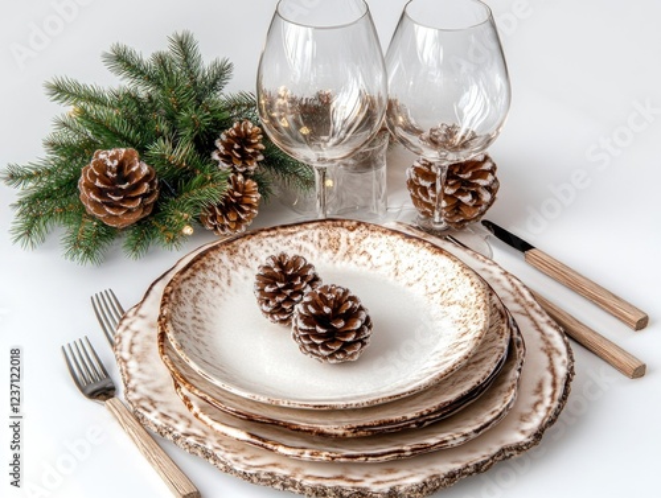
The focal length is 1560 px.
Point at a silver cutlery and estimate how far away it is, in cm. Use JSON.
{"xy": [107, 312], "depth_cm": 114.0}
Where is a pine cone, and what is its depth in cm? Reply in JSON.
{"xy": [456, 190], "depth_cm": 122.6}
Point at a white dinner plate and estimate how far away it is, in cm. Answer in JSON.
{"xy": [341, 256], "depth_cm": 113.1}
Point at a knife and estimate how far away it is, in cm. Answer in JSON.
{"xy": [558, 317], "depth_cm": 111.2}
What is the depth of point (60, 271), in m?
1.206
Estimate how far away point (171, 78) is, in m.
1.291
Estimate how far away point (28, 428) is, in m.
1.049
